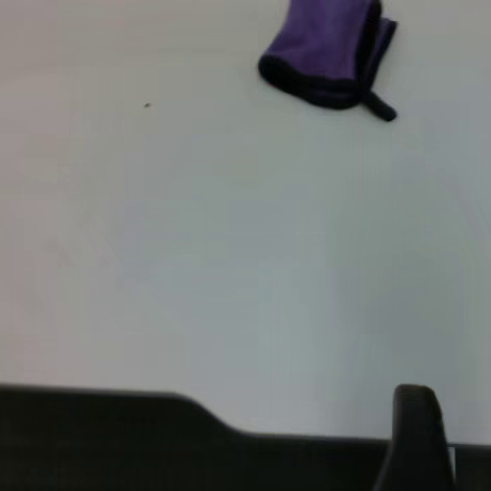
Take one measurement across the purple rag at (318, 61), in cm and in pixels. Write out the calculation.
Physical span ≈ 11.0 cm
Opposite edges: (259, 61), (381, 61)
Span in pixels = 381 - 259 = 122 px
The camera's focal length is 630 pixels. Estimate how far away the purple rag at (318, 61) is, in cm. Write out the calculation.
Distance from the camera = focal length * physical span / span in pixels = 630 * 11.0 / 122 = 56.8 cm
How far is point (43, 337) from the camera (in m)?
0.478
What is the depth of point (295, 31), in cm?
57.8
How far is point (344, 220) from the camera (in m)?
0.522
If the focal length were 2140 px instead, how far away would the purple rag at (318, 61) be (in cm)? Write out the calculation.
Distance from the camera = focal length * physical span / span in pixels = 2140 * 11.0 / 122 = 193.0 cm
